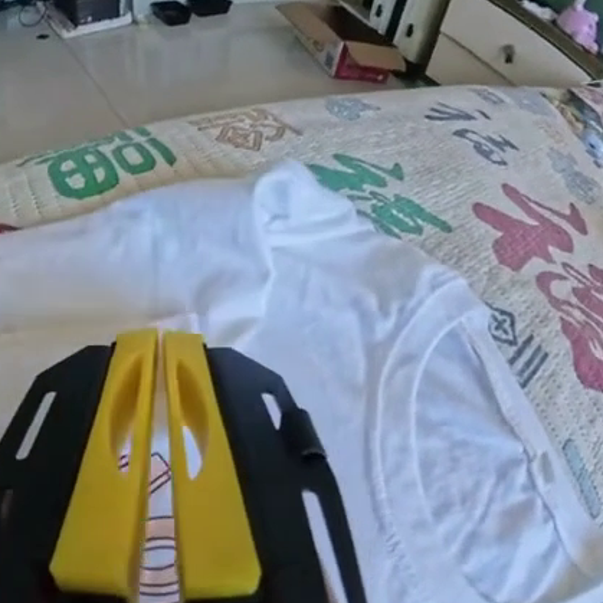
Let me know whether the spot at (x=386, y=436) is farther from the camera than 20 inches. Nope
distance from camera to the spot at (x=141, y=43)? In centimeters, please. Approx. 135.8 centimeters
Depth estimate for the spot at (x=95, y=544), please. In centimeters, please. Approx. 5.2 centimeters
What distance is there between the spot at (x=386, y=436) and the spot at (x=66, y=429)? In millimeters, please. Approx. 170 millimeters
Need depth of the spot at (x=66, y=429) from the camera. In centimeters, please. Approx. 7.0 centimeters
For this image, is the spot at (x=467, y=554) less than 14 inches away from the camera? Yep
